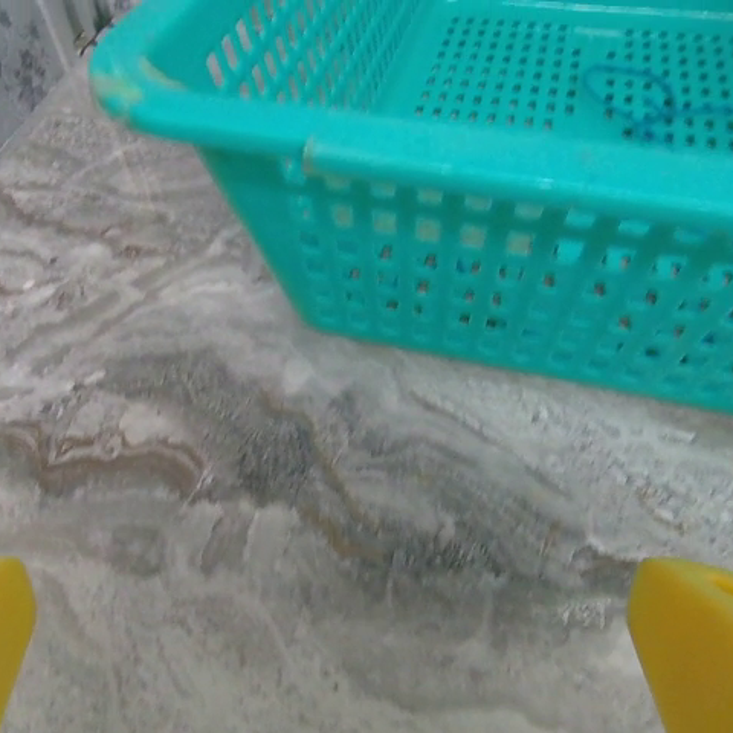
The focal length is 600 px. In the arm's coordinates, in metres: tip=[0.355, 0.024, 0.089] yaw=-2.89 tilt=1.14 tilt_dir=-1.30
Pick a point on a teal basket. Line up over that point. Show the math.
Teal basket: pixel (466, 159)
Where the gripper would land: (343, 694)
Offset right in the picture ≈ 0.026 m
Offset up in the picture ≈ 0.065 m
Picture right, in the arm's axes = (cos(yaw), sin(yaw)) = (cos(-2.89), sin(-2.89)) = (-0.969, -0.249)
Picture up, in the arm's axes = (-sin(yaw), cos(yaw)) = (0.249, -0.969)
Move = offset right × picture right + offset up × picture up = 0.026 × (-0.969, -0.249) + 0.065 × (0.249, -0.969) = (-0.009, -0.069) m
Goal = tip + move = (0.355, 0.024) + (-0.009, -0.069) = (0.346, -0.045) m
Length of the move = √((-0.009)² + (-0.069)²) = 0.070 m
Lined up before moving (within 0.02 m)? 0.070 ≥ 0.02, so no
